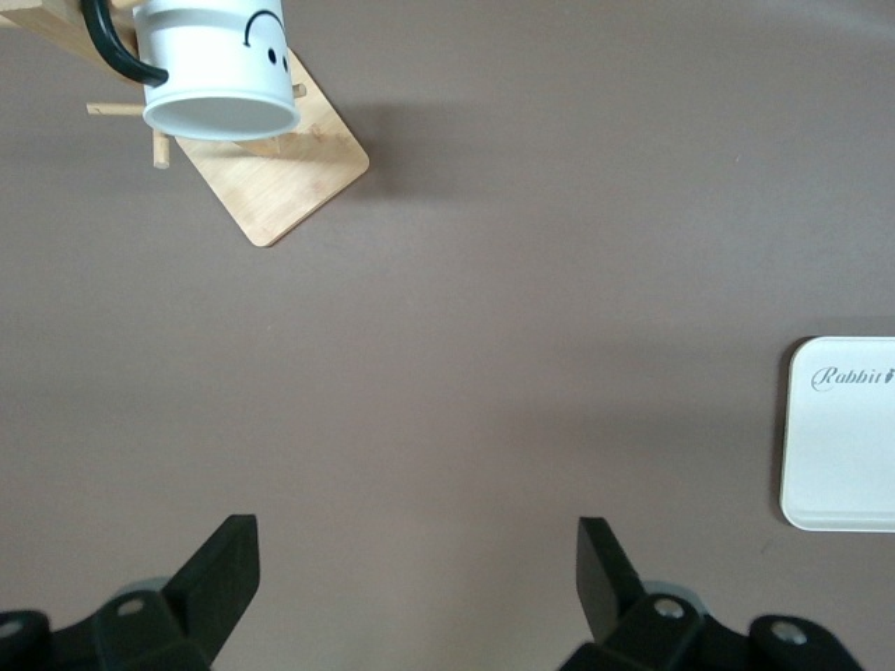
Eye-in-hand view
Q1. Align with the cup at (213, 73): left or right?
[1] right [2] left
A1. [2] left

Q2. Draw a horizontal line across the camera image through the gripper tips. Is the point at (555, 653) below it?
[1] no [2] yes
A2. [2] yes

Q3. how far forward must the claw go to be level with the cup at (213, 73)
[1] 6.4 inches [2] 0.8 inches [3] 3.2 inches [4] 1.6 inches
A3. [1] 6.4 inches

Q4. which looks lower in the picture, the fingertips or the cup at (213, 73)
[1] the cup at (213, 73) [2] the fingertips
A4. [2] the fingertips

